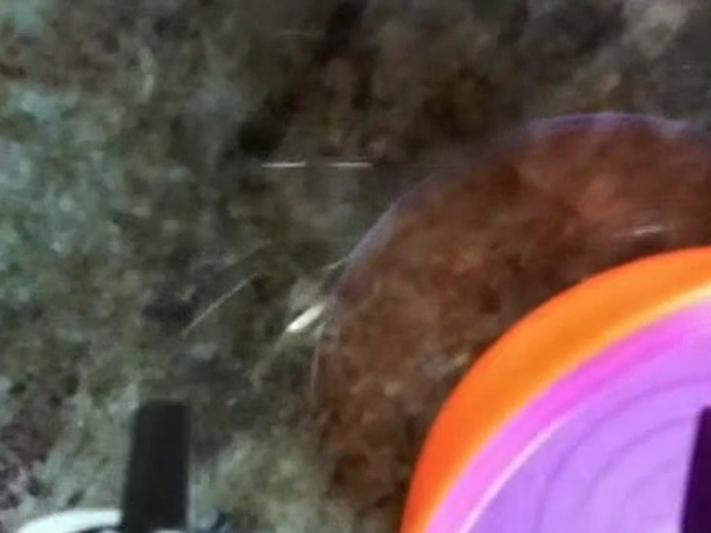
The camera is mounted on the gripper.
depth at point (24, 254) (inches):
8
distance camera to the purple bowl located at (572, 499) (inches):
9
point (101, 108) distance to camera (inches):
7
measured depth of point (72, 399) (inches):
8
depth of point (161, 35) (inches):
7
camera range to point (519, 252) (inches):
8
